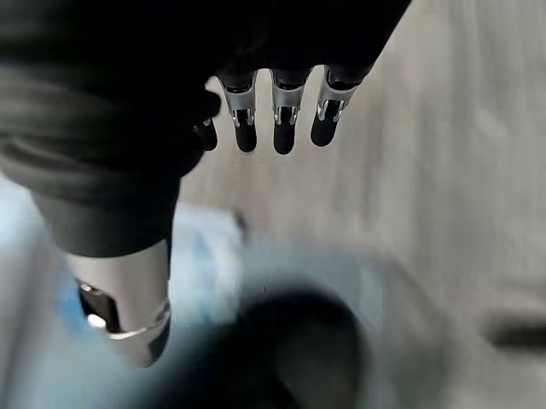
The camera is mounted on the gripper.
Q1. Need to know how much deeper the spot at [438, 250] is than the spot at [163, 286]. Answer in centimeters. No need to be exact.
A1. 50 centimetres.

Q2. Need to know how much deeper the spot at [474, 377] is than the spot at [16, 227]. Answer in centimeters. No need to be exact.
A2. 36 centimetres.

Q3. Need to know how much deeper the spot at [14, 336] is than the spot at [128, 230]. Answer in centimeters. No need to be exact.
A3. 9 centimetres.

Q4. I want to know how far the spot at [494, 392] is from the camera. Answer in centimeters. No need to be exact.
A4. 49 centimetres.

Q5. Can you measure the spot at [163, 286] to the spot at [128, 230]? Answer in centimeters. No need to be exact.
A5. 3 centimetres.

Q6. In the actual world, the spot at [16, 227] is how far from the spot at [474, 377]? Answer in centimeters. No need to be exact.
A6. 72 centimetres.

